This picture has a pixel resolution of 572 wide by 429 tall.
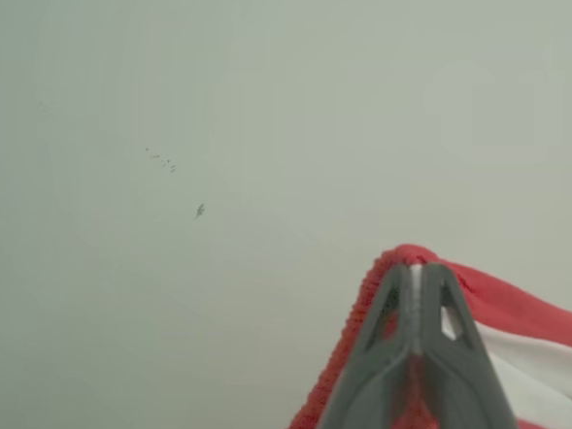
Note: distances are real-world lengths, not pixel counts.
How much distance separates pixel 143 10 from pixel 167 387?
0.821 ft

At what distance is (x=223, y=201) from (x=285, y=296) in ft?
0.273

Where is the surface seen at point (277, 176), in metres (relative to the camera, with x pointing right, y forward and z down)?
(-0.004, 0.333, -0.025)

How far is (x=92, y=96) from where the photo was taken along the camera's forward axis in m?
0.306

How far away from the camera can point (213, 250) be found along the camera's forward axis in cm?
34.1

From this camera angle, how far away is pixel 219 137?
1.054 feet

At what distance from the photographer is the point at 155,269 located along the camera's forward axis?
13.36 inches

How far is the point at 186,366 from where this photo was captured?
0.364m

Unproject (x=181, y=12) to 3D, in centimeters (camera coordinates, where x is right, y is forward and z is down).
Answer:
(-5.6, 29.9, -11.3)

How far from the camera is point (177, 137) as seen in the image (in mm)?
318

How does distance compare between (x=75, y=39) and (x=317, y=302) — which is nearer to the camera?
(x=75, y=39)

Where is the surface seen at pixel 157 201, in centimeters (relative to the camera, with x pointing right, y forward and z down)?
(-7.7, 32.7, -0.7)

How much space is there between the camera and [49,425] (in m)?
0.362

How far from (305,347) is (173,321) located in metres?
0.099

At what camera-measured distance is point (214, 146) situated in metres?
0.322

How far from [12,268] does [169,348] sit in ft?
0.349

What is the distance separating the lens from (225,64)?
30.9 centimetres

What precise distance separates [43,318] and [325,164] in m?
0.208

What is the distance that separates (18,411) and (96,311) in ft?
0.300
